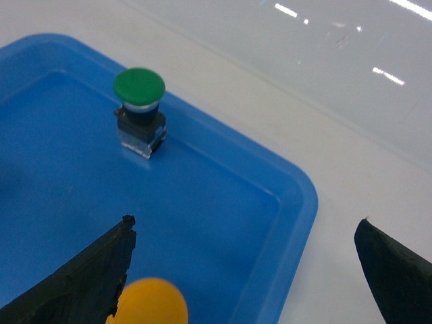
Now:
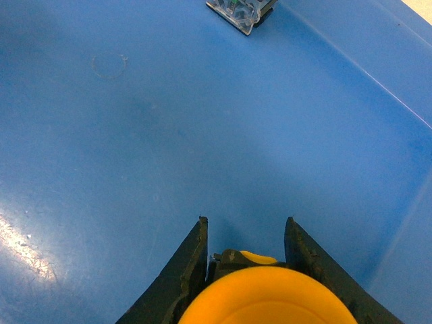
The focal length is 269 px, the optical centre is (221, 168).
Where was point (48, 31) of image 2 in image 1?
[19, 179]
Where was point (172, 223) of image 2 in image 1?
hidden
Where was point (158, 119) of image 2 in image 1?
[93, 222]
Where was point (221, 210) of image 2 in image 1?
[137, 273]
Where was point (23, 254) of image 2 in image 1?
out of view
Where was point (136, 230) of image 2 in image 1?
hidden
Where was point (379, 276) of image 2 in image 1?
[244, 296]
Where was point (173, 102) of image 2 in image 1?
[102, 210]
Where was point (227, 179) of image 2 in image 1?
[140, 252]
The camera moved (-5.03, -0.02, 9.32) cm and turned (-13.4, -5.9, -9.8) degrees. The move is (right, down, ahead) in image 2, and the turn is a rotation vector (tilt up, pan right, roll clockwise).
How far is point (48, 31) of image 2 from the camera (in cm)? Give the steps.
Match in image 1: (19, 179)
Lens distortion: small
Without the rotation = (19, 179) rotated by (13.4, 5.9, 9.8) degrees = (60, 86)
Disparity in y = 86 - 31 = 55 px
Pixels from centre = 86 - 168 = -82 px
Depth = (focal length × move down - pixels from centre × move ahead) / disparity = (269 × (-0.02) - (-82) × 9.32) / 55 = (-5.38 - (-764.24)) / 55 = 758.86 / 55 = 13.8 cm
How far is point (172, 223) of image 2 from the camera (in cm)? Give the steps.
Match in image 1: hidden, so can't triangulate
Depth ≈ 12.1 cm
